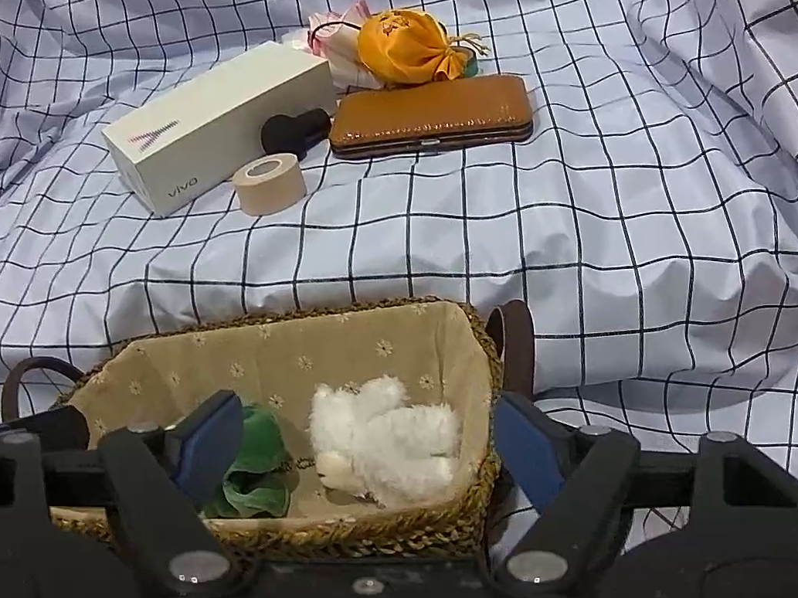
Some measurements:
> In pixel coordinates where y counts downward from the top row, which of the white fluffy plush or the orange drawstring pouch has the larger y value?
the white fluffy plush
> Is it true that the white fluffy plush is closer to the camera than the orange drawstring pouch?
yes
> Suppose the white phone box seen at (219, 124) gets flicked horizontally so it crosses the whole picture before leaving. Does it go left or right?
right
